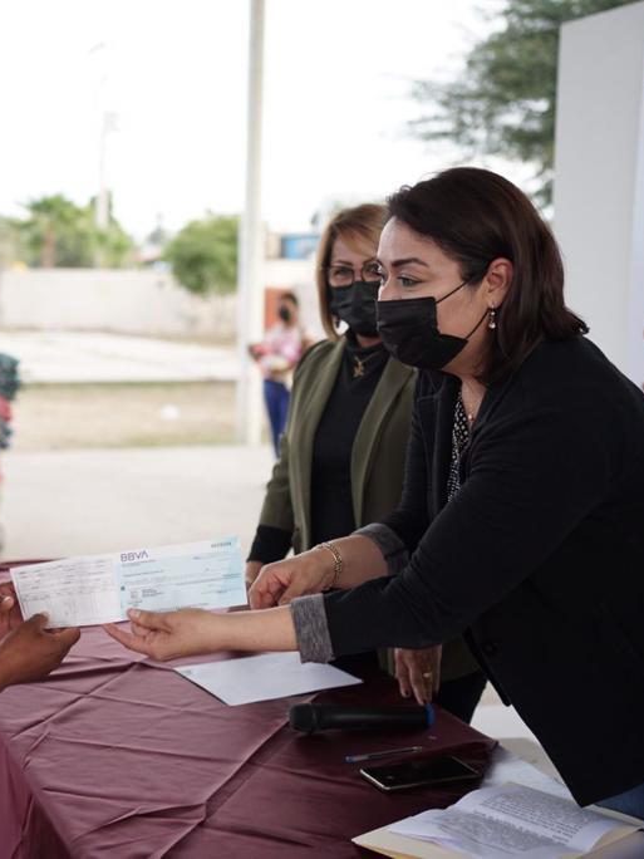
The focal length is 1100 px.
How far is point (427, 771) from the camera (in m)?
1.655
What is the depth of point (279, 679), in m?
2.119
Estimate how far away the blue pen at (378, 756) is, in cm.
174.1
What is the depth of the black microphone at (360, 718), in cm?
184.1
